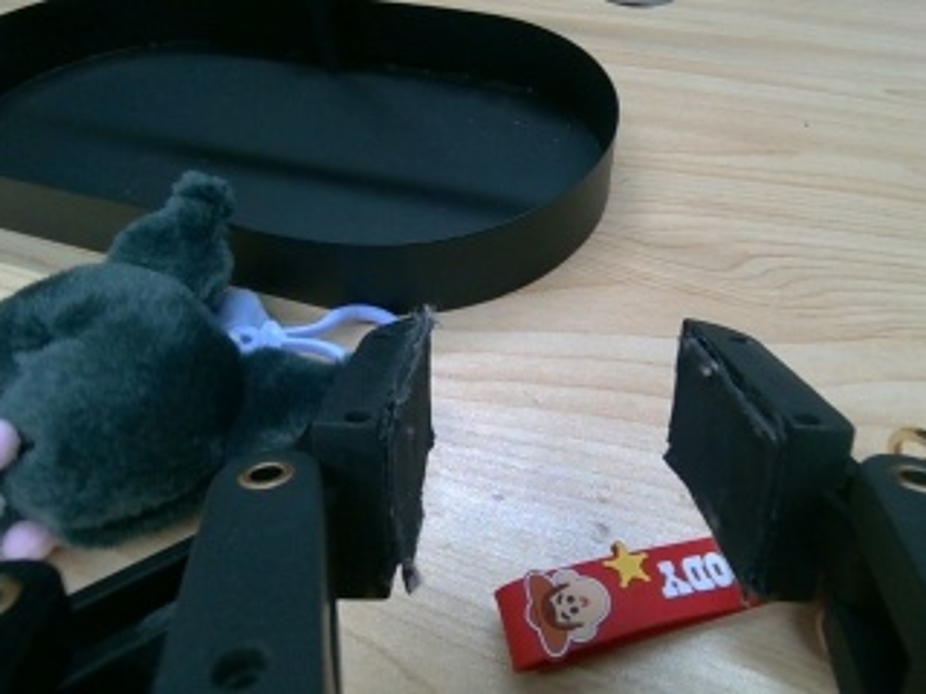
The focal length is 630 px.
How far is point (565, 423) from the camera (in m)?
0.174
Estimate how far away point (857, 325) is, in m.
0.195
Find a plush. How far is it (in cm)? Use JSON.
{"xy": [76, 412], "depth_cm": 12.8}
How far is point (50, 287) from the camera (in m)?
0.143
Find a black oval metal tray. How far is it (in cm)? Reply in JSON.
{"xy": [403, 125], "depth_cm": 27.0}
